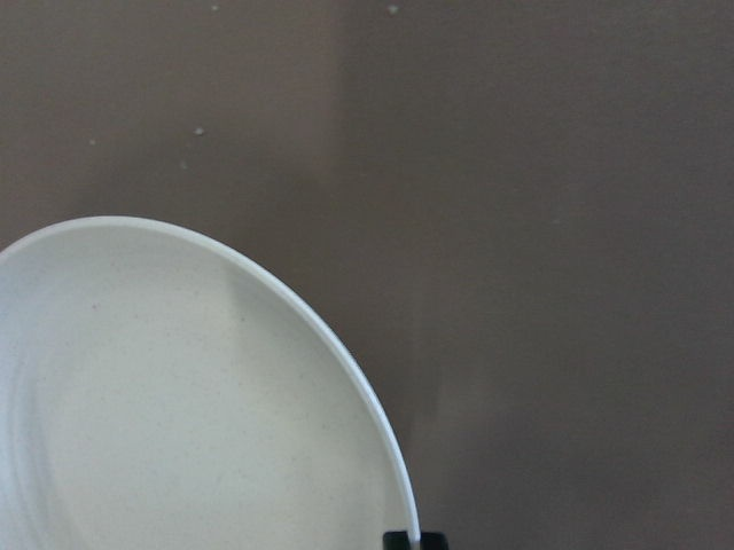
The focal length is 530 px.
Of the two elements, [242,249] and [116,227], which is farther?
[242,249]

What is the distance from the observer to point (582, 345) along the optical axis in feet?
0.624

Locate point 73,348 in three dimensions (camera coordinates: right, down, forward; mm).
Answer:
(-115, 30, 206)

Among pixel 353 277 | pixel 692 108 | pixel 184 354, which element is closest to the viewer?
pixel 692 108

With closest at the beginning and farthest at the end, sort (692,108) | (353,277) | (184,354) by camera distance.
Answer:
(692,108) < (184,354) < (353,277)

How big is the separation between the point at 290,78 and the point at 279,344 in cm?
10.7

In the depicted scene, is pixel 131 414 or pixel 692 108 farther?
pixel 131 414

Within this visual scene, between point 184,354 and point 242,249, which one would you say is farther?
point 242,249

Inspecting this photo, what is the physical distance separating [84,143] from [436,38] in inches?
6.76

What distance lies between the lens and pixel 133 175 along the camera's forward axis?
24.5cm

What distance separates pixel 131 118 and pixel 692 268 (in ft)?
0.773

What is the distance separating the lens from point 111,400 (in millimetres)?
207

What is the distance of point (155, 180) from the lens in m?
0.241

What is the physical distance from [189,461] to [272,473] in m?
0.034

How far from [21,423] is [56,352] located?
0.129ft

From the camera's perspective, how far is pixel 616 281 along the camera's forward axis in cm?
18.4

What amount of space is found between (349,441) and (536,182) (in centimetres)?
11.3

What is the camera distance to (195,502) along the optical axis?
202 mm

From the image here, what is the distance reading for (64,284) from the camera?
0.199 meters

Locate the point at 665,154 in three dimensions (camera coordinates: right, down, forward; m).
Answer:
(0.098, -0.039, 0.175)

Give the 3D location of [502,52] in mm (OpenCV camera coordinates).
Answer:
(48, -78, 188)

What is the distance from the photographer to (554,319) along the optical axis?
0.192 m

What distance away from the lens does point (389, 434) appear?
18.3 centimetres
